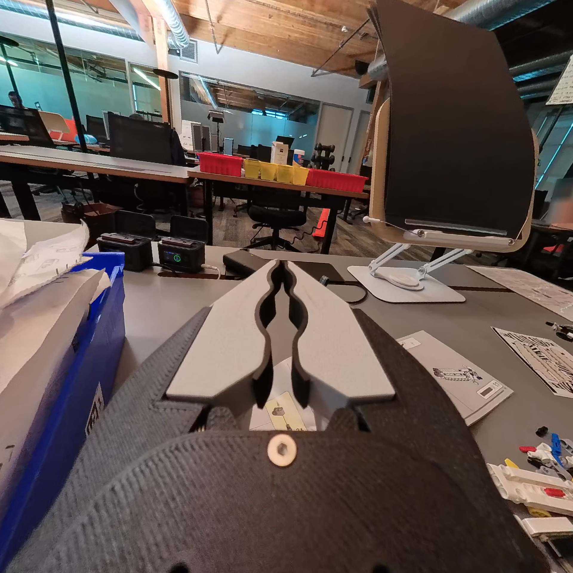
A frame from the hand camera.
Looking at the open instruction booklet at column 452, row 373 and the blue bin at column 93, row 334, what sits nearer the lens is the blue bin.
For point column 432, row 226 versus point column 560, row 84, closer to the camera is point column 432, row 226.
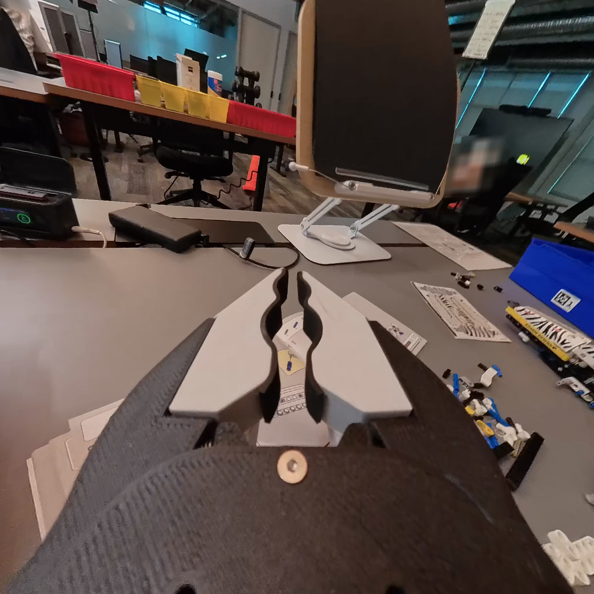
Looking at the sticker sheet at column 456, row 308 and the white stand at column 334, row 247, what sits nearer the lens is the sticker sheet.
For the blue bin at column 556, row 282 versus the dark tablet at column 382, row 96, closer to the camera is the dark tablet.
